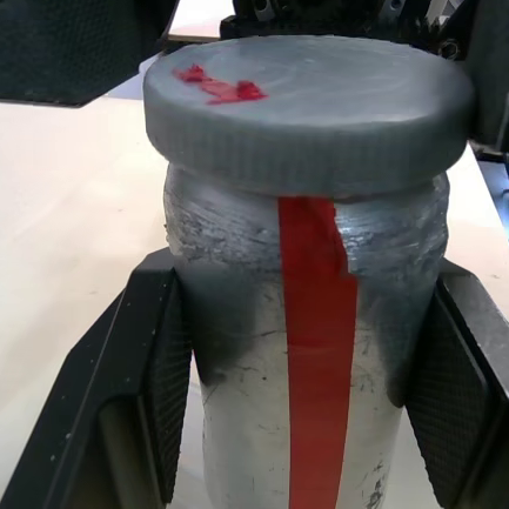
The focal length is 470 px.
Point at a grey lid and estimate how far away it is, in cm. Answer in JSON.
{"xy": [346, 141], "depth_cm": 5.5}
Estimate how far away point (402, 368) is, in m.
0.08
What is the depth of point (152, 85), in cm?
6.4
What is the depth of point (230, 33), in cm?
13.8
